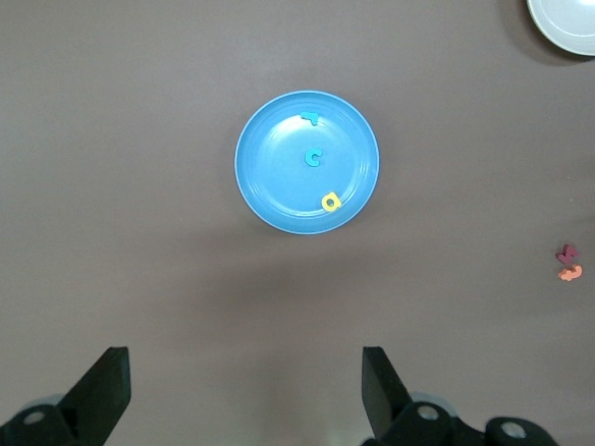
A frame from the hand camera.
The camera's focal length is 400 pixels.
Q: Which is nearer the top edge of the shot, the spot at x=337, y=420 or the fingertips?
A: the fingertips
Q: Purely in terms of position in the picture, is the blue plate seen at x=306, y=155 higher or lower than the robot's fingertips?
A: higher
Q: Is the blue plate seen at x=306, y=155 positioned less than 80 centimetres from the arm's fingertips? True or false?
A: true
